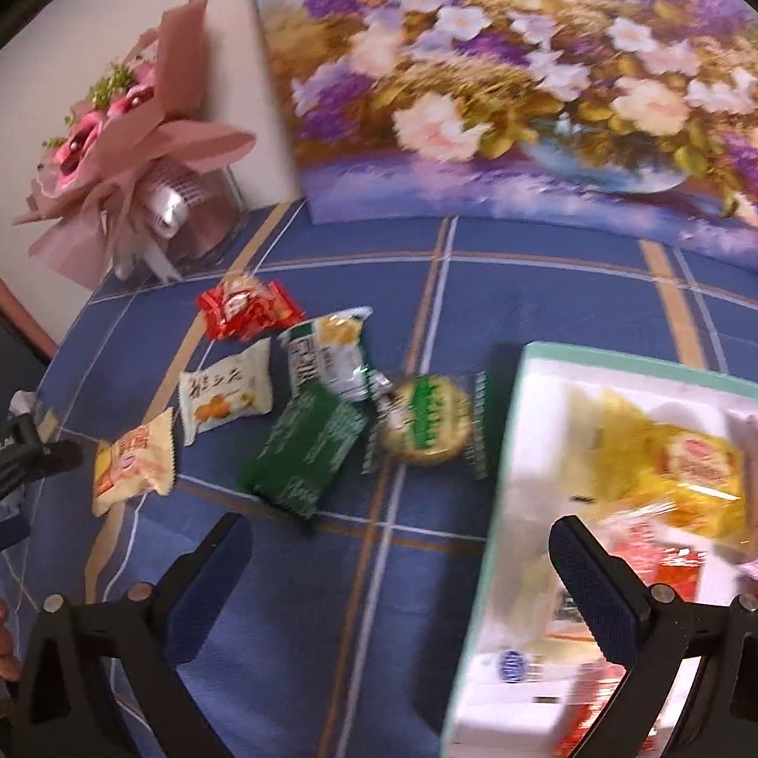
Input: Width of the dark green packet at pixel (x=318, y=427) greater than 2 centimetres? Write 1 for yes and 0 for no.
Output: 1
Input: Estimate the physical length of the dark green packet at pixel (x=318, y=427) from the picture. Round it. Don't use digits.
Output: Seven centimetres
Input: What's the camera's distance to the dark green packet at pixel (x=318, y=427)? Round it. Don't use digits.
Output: Nineteen centimetres
